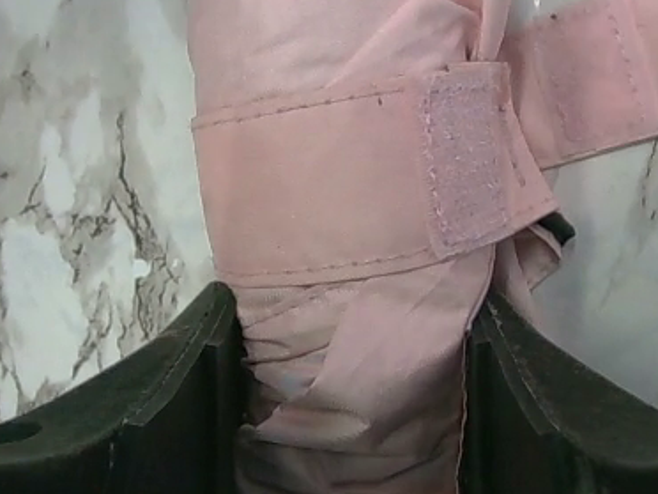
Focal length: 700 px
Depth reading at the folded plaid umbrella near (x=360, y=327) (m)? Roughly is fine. I can't find the folded plaid umbrella in this picture.
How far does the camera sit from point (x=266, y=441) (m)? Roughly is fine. ~0.12 metres.
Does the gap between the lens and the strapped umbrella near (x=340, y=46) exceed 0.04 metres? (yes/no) Yes.
